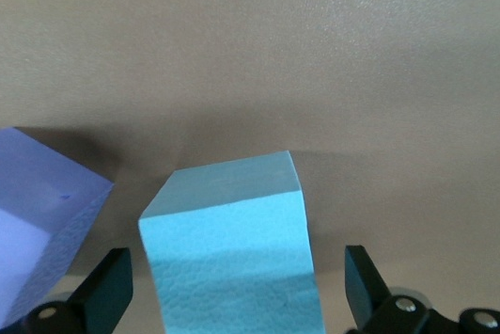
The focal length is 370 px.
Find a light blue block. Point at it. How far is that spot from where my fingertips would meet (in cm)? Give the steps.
Where the fingertips would meet: at (238, 253), depth ≈ 16.4 cm
Light blue block: at (232, 262), depth ≈ 12.9 cm
Ahead = object depth - fingertip depth = 12.9 - 16.4 = -3.5 cm
Right of the fingertips ≈ 0.0 cm
Down from the fingertips ≈ -1.0 cm
Straight-line distance = sqrt(ahead^2 + right^2 + down^2) = sqrt((-3.5)^2 + 0.0^2 + (-1.0)^2) = 3.6 cm
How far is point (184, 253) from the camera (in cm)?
12.8
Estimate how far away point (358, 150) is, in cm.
18.5
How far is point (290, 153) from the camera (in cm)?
18.5
